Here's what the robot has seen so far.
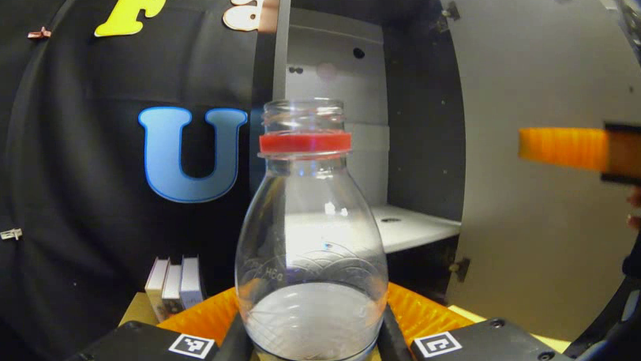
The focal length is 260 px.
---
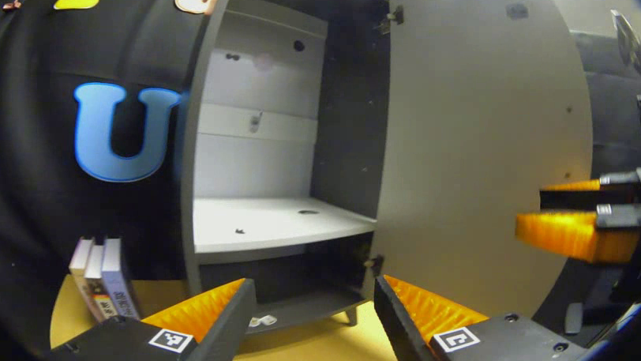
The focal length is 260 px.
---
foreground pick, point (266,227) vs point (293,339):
point (266,227)
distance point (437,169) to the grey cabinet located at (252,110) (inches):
17.8
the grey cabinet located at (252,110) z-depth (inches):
23.2
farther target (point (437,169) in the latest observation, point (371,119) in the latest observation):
point (371,119) in the latest observation
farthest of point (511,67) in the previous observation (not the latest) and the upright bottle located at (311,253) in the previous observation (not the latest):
point (511,67) in the previous observation (not the latest)
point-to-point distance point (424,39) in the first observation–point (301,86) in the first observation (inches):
13.6
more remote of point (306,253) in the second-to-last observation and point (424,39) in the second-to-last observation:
point (424,39) in the second-to-last observation
